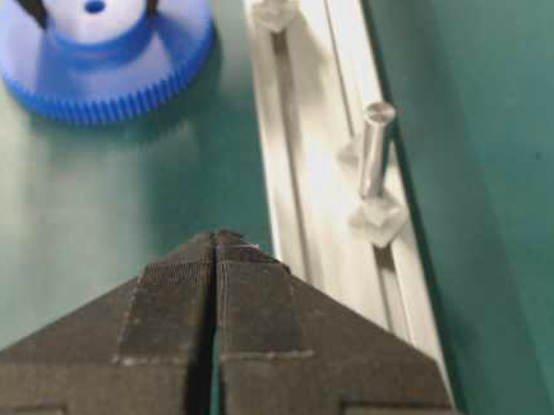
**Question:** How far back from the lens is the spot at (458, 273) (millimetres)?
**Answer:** 363 millimetres

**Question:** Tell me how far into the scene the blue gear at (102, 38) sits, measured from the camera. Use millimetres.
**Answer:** 403 millimetres

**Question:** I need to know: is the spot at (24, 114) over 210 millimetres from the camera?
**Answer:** Yes

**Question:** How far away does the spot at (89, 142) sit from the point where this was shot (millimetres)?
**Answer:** 410 millimetres

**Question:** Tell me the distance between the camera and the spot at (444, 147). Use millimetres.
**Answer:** 399 millimetres

